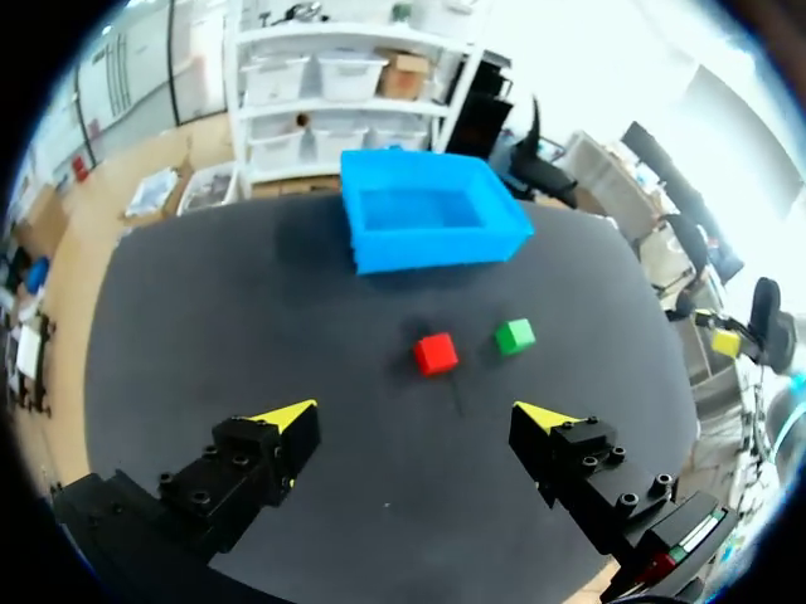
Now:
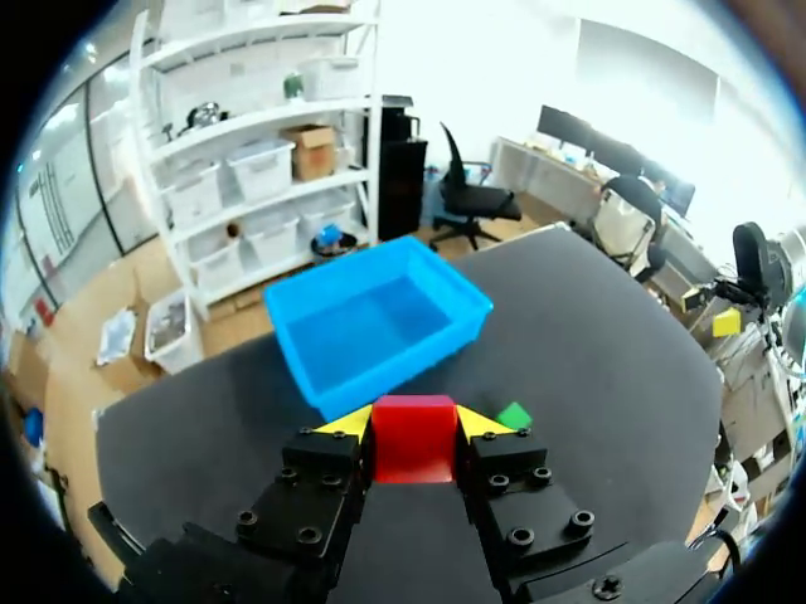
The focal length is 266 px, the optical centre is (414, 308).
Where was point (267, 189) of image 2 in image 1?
[348, 93]
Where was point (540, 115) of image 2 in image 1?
[628, 128]
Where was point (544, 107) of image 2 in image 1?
[634, 123]
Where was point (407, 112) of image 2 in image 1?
[502, 73]
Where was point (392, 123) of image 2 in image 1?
[485, 77]
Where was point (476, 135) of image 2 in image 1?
[561, 119]
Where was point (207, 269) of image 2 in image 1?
[264, 149]
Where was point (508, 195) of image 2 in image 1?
[571, 183]
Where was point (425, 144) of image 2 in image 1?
[510, 106]
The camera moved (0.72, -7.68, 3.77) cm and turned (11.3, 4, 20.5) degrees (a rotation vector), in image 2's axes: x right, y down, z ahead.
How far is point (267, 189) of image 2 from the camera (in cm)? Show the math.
Same point in image 1: (348, 93)
Lens distortion: too large to triangulate
Depth ≈ 97.1 cm
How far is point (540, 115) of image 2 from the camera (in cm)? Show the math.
Same point in image 1: (628, 128)
Lens distortion: too large to triangulate
Depth ≈ 215.6 cm
